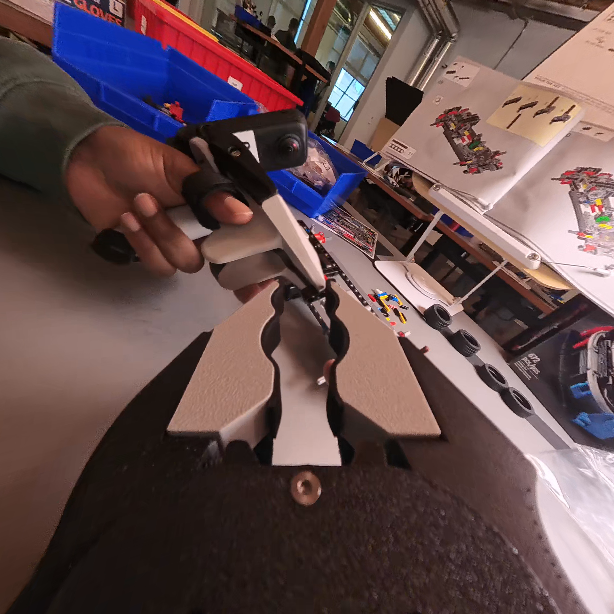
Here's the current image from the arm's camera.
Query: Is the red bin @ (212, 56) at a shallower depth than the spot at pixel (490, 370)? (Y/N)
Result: N.
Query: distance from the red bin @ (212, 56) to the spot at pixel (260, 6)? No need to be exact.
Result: 6562 mm.
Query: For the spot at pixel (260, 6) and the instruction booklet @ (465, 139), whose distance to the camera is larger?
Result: The spot at pixel (260, 6).
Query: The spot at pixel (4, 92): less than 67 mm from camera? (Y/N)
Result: N.
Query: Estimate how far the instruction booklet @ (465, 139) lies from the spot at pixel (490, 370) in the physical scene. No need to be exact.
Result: 392 mm.
